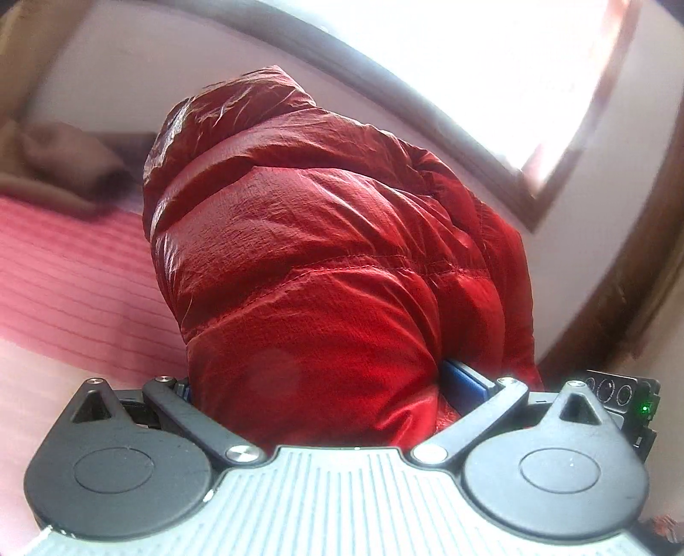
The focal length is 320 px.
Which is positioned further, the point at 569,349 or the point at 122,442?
the point at 569,349

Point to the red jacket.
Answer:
(324, 273)

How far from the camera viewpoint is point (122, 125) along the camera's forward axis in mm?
430

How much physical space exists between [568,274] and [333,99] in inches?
32.80

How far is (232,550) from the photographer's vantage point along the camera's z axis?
32mm

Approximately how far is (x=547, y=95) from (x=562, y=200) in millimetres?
283

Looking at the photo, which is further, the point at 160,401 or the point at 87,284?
the point at 87,284

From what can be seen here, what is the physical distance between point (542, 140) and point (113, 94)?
3.129ft

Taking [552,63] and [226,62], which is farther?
[552,63]

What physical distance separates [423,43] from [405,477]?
2.265 feet

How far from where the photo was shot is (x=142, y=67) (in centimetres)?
38.7

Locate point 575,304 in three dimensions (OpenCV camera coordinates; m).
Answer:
(0.809, 0.064, 0.870)

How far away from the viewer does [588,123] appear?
56.1 centimetres

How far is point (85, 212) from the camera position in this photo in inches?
11.17

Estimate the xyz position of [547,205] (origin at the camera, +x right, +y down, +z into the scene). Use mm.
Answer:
(535, -206, 670)

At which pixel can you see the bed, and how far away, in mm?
[64, 273], 205 mm

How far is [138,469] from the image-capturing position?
49 millimetres

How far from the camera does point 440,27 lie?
0.468m

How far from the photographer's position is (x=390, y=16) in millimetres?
447
